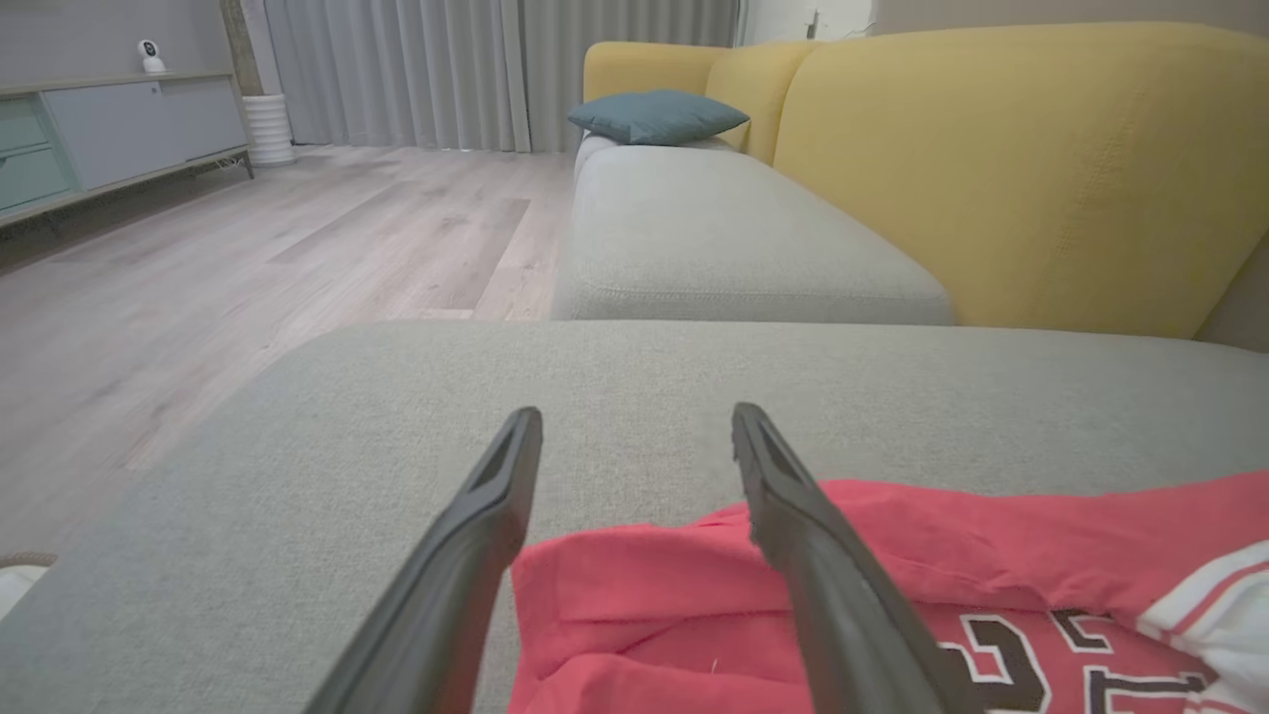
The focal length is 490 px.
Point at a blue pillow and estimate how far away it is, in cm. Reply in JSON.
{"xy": [653, 115], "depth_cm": 157.2}
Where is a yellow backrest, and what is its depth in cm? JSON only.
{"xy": [990, 169], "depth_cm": 65.9}
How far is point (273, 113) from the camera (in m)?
2.614
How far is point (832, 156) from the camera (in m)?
1.137
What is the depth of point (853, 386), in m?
0.360
